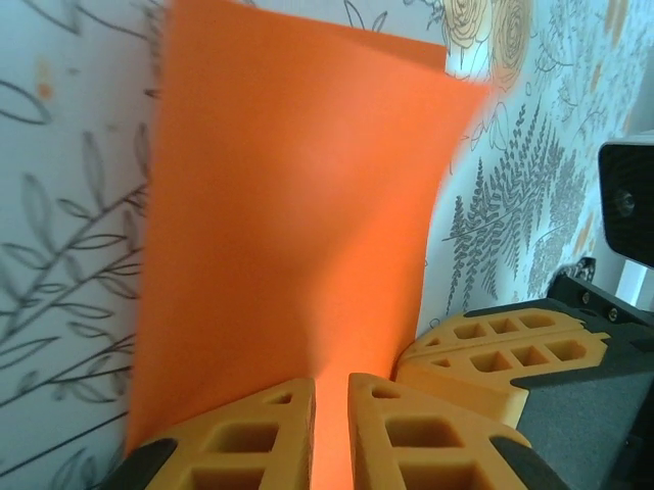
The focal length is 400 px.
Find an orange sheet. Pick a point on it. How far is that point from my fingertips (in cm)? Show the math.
Where the fingertips would meet: pixel (330, 394), depth ≈ 9.3 cm
Orange sheet: pixel (308, 133), depth ≈ 7.6 cm
Ahead = object depth − fingertip depth = 7.6 − 9.3 = -1.7 cm
Right of the fingertips ≈ -0.5 cm
Down from the fingertips ≈ -5.6 cm
Distance = √(ahead² + right² + down²) = √((-1.7)² + (-0.5)² + (-5.6)²) = 5.9 cm
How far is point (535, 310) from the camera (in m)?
0.146
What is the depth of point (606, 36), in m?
0.259
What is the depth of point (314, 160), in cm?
7.9
